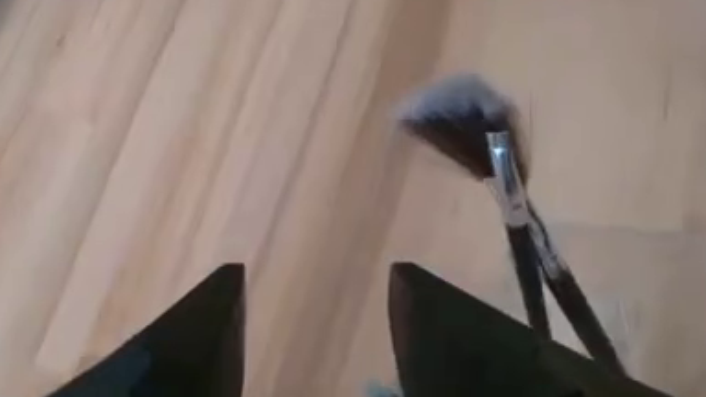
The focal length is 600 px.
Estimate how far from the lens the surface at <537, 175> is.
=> Around 10.6 in.
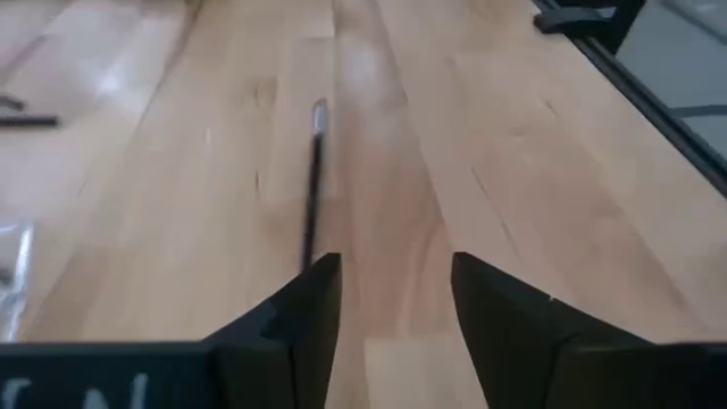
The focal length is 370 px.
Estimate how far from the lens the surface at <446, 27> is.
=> Around 12.8 in.
